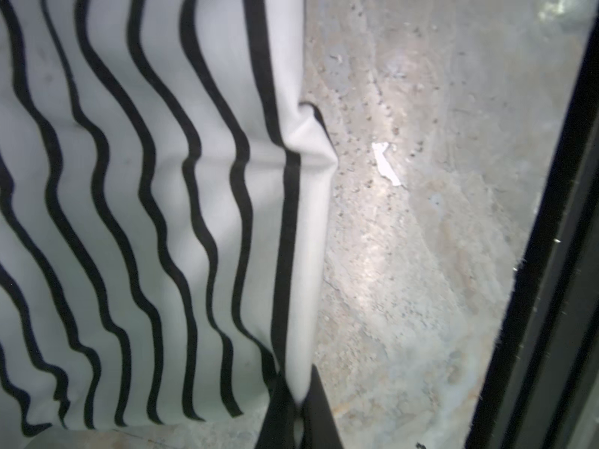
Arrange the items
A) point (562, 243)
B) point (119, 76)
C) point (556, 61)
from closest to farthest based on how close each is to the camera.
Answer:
point (119, 76) → point (556, 61) → point (562, 243)

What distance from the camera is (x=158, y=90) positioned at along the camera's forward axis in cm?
9.5

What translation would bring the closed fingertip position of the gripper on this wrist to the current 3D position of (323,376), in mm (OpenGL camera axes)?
(15, -31, -51)

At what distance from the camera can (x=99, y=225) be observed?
4.40 inches

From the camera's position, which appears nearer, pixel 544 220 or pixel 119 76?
pixel 119 76

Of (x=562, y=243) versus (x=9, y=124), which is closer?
(x=9, y=124)

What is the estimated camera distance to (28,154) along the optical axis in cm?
10.3

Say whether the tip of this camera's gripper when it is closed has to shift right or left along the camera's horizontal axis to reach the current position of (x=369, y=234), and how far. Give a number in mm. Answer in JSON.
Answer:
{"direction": "right", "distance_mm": 37}

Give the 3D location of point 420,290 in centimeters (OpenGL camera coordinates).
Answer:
(6.5, -3.4, -13.7)

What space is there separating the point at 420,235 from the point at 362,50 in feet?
0.28

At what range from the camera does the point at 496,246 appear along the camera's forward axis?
13.5cm

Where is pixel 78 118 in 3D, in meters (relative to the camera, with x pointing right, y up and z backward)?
(-0.089, 0.040, -0.100)

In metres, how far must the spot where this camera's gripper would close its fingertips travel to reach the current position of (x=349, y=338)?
0.06

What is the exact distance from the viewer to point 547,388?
0.16m

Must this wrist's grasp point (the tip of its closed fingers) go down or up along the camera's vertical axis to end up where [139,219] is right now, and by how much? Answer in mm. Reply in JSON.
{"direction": "up", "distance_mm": 54}

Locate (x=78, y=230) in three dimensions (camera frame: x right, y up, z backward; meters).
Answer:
(-0.100, -0.003, -0.112)

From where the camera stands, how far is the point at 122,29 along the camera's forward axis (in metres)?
0.09

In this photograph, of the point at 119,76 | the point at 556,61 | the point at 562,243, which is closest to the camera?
the point at 119,76

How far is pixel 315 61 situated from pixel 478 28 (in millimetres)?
72

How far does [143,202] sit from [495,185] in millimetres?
167

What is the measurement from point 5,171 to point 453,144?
0.649ft

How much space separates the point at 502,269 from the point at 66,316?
228 millimetres

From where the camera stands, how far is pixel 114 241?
4.49 inches

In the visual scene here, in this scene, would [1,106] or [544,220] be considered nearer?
[1,106]

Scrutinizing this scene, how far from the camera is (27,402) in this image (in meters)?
0.13

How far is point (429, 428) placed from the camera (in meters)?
0.16

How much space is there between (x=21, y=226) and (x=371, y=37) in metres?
0.17
